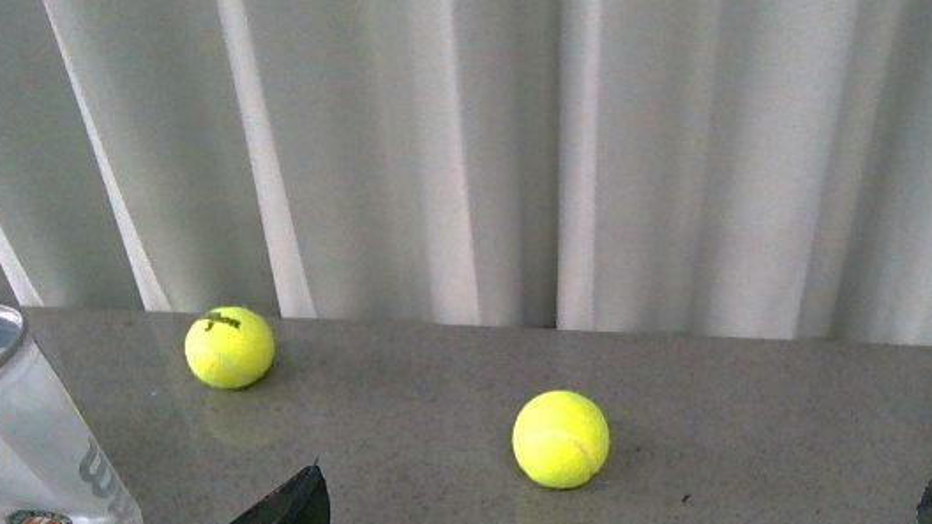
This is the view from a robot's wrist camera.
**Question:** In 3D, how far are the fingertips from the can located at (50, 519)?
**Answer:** 27.8 centimetres from the fingertips.

